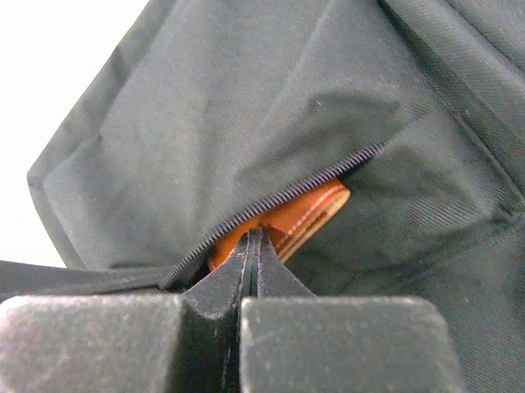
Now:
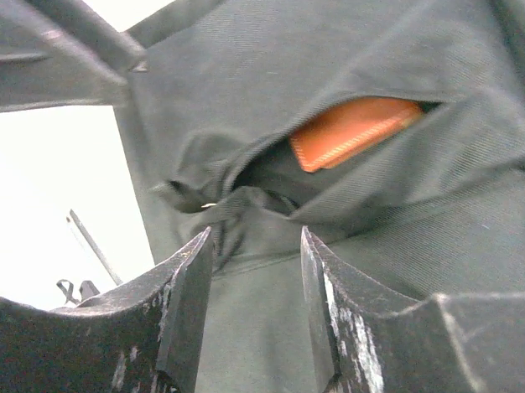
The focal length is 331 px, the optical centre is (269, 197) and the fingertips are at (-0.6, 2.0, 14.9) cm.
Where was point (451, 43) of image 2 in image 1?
[346, 89]
